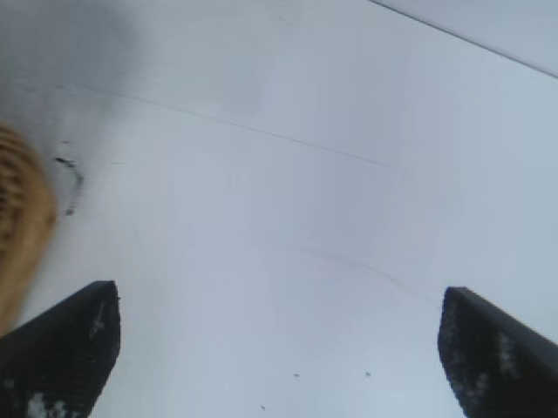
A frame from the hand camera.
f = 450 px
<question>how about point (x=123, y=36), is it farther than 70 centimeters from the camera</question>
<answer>no</answer>
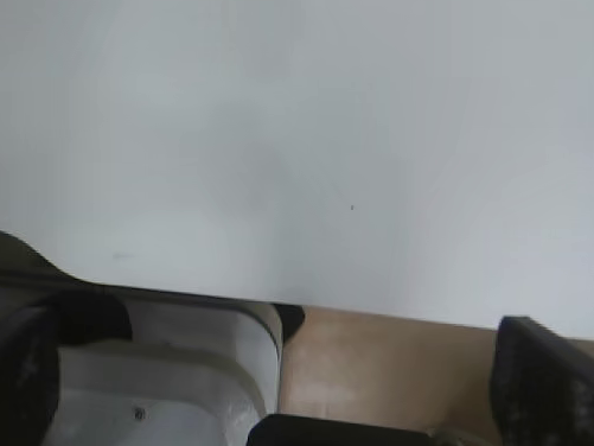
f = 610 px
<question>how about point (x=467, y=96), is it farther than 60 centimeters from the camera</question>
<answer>no</answer>
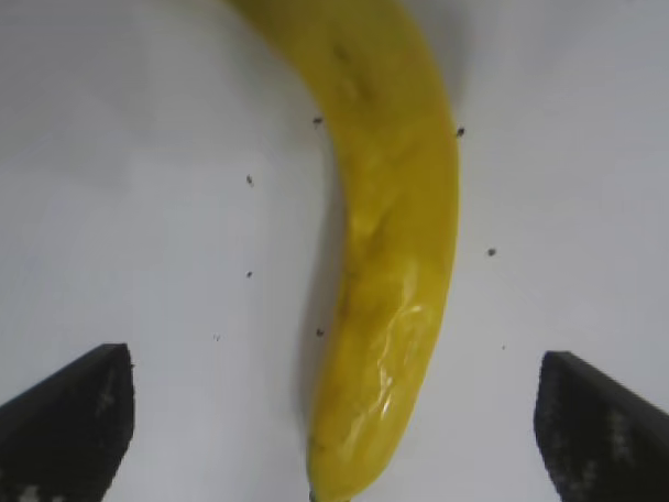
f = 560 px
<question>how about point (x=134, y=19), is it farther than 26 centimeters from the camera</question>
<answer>no</answer>
